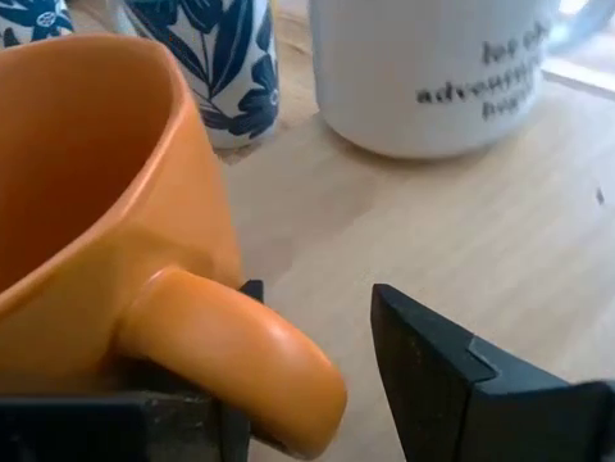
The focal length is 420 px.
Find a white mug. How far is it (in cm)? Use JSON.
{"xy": [429, 75], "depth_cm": 15.0}
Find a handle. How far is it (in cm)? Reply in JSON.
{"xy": [199, 327], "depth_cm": 5.9}
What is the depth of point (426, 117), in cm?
16.4
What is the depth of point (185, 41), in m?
0.23
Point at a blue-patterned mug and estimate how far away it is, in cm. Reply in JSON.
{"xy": [19, 21], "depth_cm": 38.7}
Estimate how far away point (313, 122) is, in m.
0.22
